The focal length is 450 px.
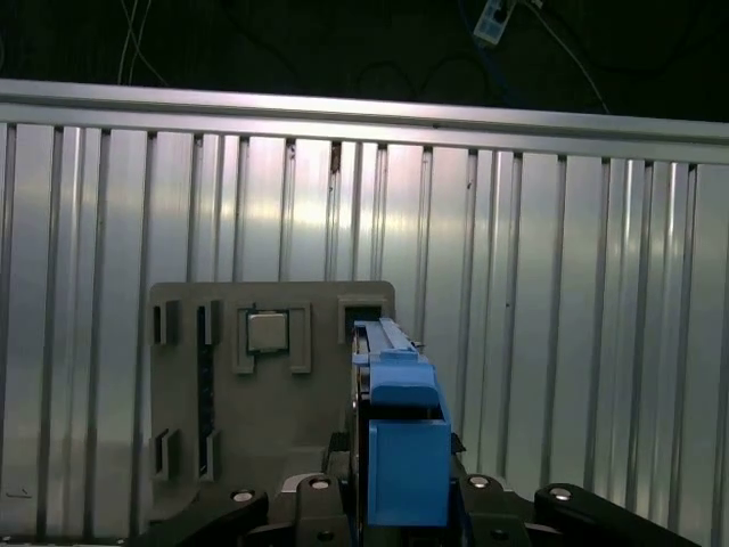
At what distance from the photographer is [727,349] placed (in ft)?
1.330

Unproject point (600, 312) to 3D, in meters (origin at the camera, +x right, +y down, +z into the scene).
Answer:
(0.214, 0.031, 0.402)

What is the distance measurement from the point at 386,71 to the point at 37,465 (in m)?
1.160

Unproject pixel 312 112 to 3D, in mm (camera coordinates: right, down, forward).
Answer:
(-43, -145, 393)

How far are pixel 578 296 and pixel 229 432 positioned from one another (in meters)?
0.327

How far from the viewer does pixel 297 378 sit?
385mm

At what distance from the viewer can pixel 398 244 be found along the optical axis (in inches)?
15.60

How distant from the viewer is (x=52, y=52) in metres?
1.204

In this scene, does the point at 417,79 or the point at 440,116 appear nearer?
the point at 440,116

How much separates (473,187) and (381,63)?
0.962 meters

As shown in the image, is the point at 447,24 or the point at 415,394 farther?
the point at 447,24

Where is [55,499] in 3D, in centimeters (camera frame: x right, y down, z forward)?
(-26.6, 19.2, 38.8)

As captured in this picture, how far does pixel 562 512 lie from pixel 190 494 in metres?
0.355

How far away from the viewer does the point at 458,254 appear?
398mm

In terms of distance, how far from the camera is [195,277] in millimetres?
392

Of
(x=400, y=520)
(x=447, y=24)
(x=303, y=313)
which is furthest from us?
(x=447, y=24)

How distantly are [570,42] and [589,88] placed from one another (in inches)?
5.42

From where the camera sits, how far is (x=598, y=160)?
0.400m

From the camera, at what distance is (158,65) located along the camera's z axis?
1.206 metres

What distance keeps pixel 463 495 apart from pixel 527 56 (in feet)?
4.550

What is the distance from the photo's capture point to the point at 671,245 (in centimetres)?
40.3

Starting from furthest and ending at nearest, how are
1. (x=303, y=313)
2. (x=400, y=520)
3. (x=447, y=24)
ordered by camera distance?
(x=447, y=24), (x=303, y=313), (x=400, y=520)

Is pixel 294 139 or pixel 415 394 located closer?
pixel 415 394
